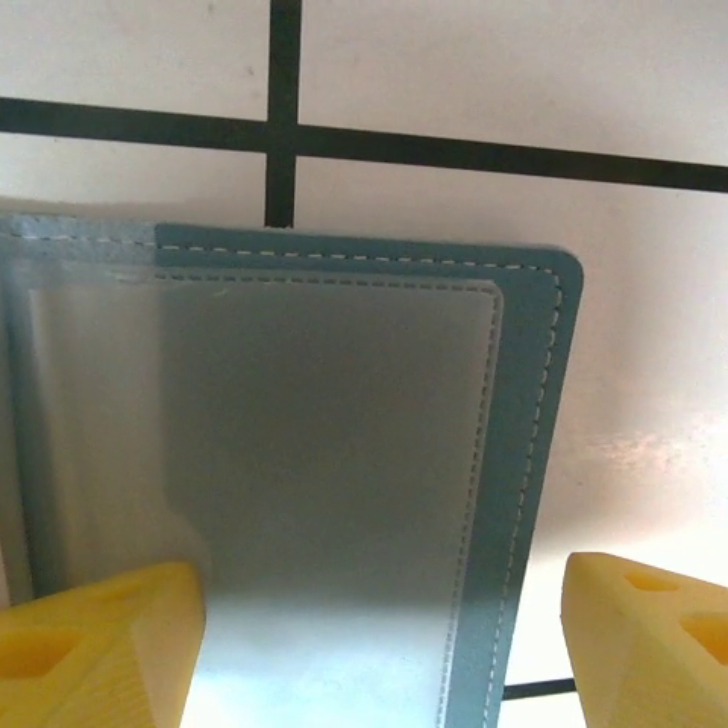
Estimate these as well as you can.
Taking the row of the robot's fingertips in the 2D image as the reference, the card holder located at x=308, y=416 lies above it.
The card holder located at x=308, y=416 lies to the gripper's left.
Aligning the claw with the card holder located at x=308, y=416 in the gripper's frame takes 10 millimetres to the left and 28 millimetres up.
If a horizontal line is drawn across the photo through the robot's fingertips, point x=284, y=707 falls below it.
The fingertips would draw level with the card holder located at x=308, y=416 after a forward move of 7 millimetres.
